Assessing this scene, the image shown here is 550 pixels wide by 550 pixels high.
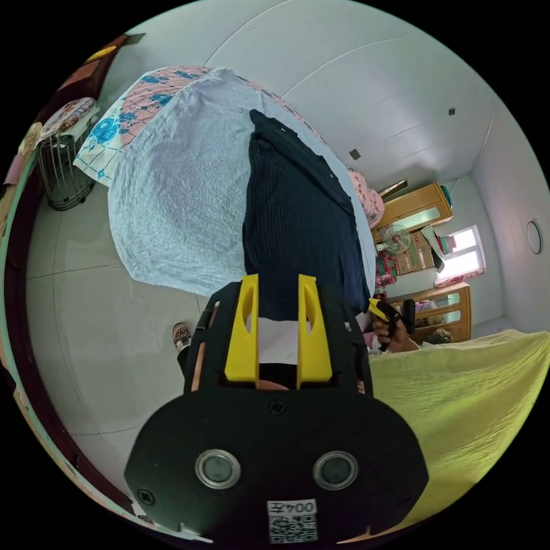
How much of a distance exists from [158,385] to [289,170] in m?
1.163

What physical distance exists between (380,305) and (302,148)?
65.2 cm

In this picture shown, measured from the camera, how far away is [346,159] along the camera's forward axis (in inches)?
57.69

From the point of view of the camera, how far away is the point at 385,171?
67.73 inches

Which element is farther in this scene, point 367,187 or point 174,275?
point 367,187

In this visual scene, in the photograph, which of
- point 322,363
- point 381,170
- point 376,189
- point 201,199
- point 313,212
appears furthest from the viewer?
point 376,189

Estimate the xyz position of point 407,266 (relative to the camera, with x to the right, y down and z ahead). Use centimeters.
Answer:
(230.8, -15.6, 227.7)

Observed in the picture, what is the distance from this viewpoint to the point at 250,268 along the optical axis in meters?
0.227

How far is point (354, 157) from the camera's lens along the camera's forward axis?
1437 mm

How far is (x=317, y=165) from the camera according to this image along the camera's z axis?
518 mm

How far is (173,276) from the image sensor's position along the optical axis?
21.9 cm

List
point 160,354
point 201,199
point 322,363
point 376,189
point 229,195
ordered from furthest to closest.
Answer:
1. point 376,189
2. point 160,354
3. point 229,195
4. point 201,199
5. point 322,363

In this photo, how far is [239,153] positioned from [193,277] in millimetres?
271

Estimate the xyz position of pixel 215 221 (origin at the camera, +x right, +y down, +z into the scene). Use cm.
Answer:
(-8.5, -7.7, 21.8)

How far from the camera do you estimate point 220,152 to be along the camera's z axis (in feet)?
0.823

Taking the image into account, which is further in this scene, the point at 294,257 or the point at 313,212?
the point at 313,212

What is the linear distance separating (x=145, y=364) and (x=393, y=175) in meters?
3.409

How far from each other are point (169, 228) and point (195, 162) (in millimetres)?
132

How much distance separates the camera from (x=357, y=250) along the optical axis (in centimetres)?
58.3

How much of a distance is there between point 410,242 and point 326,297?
2.741 metres

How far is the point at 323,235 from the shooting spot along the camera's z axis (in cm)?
40.8

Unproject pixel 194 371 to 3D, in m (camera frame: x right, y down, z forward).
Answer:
(-0.036, 0.043, 0.060)

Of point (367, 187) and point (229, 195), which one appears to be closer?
point (229, 195)
